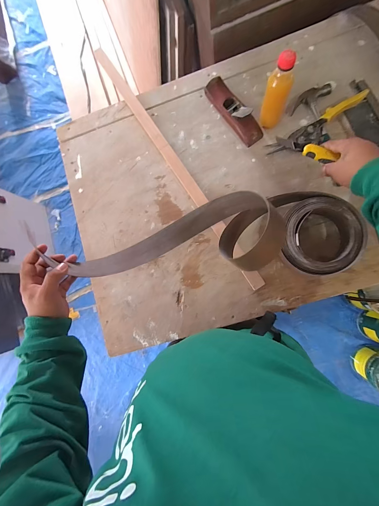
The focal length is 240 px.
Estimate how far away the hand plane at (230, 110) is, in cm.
59.2
